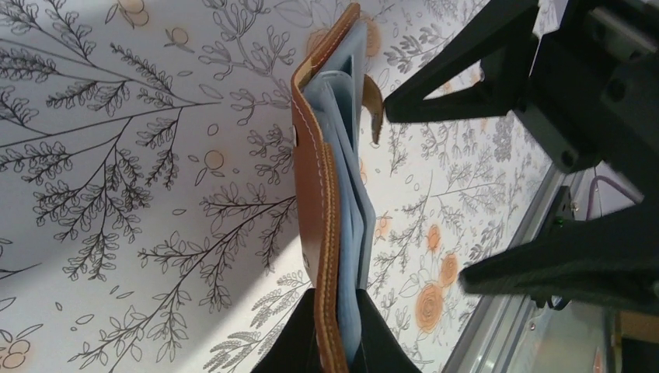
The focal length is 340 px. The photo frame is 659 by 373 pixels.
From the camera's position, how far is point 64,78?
0.118 metres

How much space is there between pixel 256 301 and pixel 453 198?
0.202 m

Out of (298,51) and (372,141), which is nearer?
(298,51)

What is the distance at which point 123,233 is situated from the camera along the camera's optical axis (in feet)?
0.426

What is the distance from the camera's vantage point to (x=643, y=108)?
112 millimetres

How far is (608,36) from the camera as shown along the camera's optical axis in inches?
5.14

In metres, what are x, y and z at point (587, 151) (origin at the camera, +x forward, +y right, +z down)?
(0.147, 0.113, -0.015)

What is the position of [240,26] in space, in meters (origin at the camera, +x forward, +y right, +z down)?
(0.164, -0.044, -0.078)

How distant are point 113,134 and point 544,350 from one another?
550 mm

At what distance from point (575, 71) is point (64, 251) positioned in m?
0.216

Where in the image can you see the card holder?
(319, 194)

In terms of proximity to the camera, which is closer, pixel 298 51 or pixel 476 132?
pixel 298 51

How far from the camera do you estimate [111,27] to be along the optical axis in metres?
0.128

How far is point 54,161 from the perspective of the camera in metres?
0.116

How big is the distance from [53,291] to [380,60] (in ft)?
0.708

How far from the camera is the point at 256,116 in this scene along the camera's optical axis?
0.555 feet

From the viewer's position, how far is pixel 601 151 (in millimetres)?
145

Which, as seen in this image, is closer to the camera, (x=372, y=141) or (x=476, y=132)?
(x=372, y=141)
